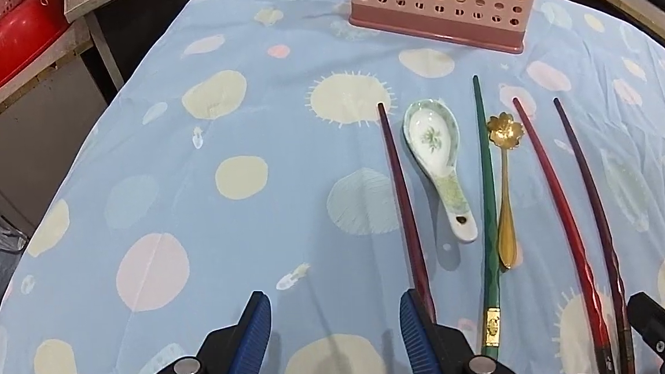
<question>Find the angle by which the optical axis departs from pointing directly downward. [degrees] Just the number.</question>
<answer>38</answer>
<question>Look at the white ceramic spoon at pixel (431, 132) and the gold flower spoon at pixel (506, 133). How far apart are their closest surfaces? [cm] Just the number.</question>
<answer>2.4</answer>
